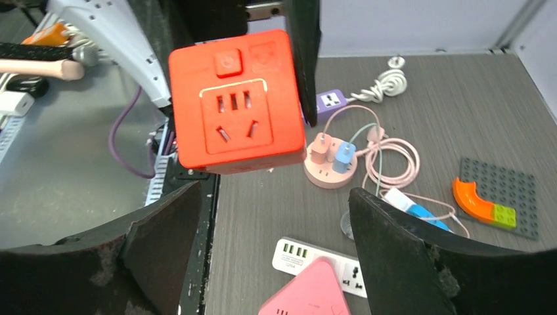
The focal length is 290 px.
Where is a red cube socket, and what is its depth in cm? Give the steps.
Position in the image: (240, 134)
Edges: (174, 114), (297, 94)
Apparent span = sqrt((297 - 174)**2 + (114 - 94)**2) = 125 px
Real span ~ 5.8 cm
Distance = focal length * real span / apparent span = 290 * 5.8 / 125 = 13.5 cm
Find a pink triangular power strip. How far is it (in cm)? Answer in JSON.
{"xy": [312, 295], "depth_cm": 40.6}
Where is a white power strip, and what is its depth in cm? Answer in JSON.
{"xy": [296, 252], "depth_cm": 45.0}
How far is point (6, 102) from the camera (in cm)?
65.2
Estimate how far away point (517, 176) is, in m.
0.532
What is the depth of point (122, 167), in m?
0.587
